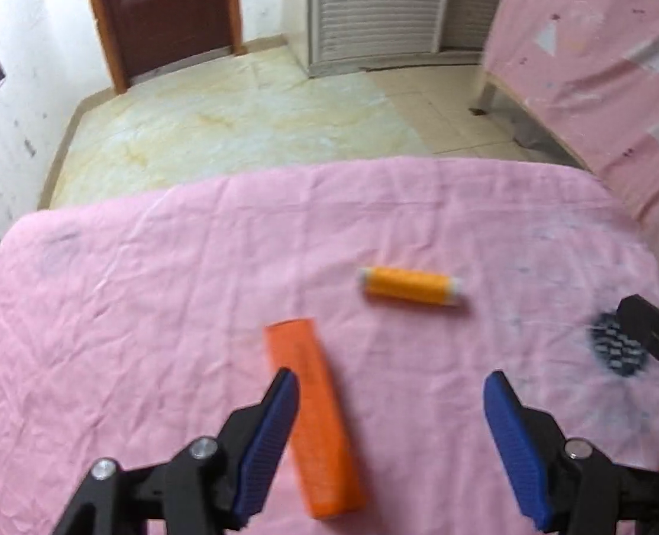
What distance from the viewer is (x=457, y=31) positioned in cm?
177.1

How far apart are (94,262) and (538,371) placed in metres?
0.297

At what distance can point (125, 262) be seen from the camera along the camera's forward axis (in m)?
0.222

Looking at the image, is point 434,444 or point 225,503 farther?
point 434,444

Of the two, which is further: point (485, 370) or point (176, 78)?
point (176, 78)

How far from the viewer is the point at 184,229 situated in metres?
0.234

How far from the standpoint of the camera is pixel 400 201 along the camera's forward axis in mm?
239

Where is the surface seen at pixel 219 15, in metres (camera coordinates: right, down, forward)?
(-0.758, -1.568, 1.816)

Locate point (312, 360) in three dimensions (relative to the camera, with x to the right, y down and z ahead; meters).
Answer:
(-0.008, 0.041, 0.159)

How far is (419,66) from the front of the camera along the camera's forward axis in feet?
6.181

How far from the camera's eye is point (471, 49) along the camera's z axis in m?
1.900

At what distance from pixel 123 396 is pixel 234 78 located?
81.92 inches

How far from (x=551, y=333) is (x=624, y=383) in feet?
0.202

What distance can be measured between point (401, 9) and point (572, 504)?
2.099 meters

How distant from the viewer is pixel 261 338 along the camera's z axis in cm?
19.1

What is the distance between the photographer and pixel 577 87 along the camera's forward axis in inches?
38.35

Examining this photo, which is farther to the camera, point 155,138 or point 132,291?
point 155,138
